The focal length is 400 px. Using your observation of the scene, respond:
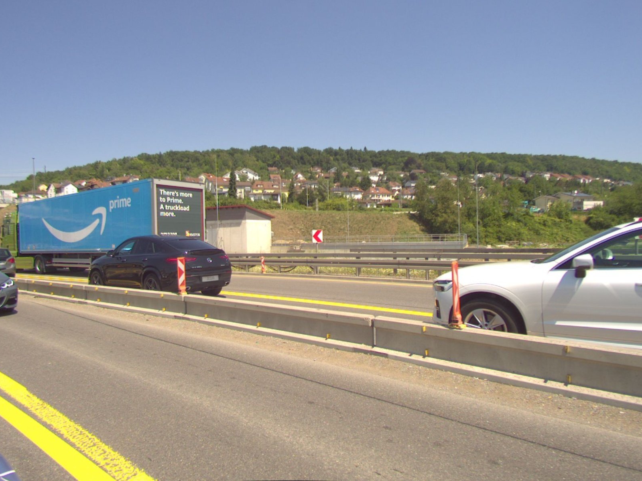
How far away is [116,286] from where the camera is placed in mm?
10468

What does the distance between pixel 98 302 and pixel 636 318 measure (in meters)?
9.83

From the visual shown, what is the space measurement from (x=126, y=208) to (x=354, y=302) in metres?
11.5

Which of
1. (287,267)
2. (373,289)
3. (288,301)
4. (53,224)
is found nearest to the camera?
(288,301)

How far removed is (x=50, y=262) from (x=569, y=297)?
23.5 m

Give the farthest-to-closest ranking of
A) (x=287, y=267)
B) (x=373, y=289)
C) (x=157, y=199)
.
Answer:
(x=287, y=267) → (x=157, y=199) → (x=373, y=289)

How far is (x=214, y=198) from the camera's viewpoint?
666 inches

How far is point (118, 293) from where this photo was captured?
28.1ft

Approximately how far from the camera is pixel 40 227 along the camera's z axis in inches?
818

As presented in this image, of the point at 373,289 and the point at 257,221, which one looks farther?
the point at 257,221

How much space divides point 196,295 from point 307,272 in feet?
29.8

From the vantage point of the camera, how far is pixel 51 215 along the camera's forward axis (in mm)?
19995

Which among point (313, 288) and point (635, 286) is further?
point (313, 288)

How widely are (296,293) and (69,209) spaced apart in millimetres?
14402

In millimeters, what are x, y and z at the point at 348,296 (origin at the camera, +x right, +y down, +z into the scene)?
(696, 1379, 10320)

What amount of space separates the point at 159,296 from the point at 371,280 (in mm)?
7746

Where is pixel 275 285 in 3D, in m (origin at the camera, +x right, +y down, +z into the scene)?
(-1.49, 1.45, 13.11)

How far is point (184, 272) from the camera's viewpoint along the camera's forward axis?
24.9ft

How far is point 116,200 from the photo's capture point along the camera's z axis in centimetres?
1650

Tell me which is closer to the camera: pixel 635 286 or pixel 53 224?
pixel 635 286

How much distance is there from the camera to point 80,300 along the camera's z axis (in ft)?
31.9

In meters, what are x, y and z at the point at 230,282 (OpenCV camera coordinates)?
(-2.15, 0.96, 9.30)

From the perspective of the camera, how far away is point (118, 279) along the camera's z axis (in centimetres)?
1045
